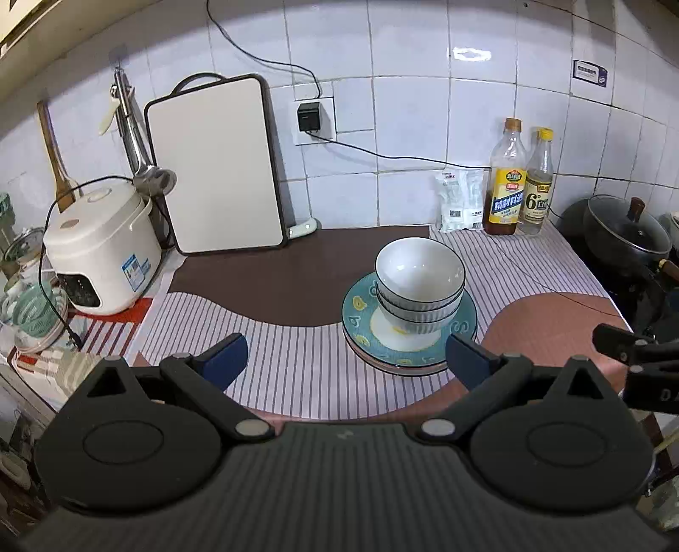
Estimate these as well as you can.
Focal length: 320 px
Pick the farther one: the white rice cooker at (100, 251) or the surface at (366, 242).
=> The surface at (366, 242), I'd say.
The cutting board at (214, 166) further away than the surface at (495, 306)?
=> yes
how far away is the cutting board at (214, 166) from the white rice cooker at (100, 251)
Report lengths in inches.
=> Roughly 11.5 in in a straight line.
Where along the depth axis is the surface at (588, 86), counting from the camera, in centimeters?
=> I'd estimate 48.1 cm.
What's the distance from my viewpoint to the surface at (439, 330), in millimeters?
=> Its depth is about 436 mm.
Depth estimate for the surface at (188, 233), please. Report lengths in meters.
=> It's about 0.674 m away.
